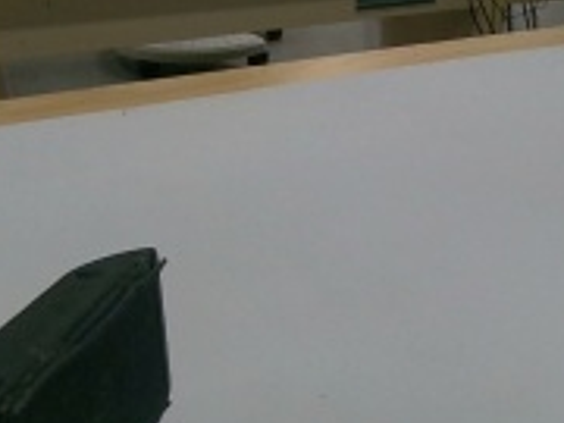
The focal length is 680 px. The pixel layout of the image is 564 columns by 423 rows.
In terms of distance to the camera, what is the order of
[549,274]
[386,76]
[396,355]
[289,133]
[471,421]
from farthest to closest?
1. [386,76]
2. [289,133]
3. [549,274]
4. [396,355]
5. [471,421]

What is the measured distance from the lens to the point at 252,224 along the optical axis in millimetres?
308

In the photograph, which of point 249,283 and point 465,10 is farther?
point 465,10

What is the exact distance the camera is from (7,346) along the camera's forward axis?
0.072 m

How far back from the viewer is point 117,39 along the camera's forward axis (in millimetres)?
1455

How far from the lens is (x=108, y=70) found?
2.098 m

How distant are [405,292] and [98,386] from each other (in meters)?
0.196

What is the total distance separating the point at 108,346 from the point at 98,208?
0.254m

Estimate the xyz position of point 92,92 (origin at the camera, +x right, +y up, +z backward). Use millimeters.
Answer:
(-130, 83, -502)

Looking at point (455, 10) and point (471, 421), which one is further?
point (455, 10)

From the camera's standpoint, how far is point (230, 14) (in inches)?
58.94

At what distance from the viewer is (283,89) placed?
17.51 inches

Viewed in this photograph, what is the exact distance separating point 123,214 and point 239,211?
52mm

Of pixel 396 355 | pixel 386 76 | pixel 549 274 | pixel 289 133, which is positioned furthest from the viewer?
pixel 386 76

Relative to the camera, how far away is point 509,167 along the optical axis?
1.123 feet

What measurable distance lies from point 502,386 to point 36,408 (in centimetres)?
18.0

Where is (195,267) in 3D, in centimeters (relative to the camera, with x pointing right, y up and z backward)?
(-3.4, -2.3, -28.0)

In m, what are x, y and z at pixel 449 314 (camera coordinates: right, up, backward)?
(0.063, -0.039, -0.246)

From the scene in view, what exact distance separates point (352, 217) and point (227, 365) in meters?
0.103

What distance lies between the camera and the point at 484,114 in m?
0.403

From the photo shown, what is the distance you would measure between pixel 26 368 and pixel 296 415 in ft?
0.504

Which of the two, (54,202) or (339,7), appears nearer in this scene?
(54,202)

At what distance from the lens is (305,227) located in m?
0.303
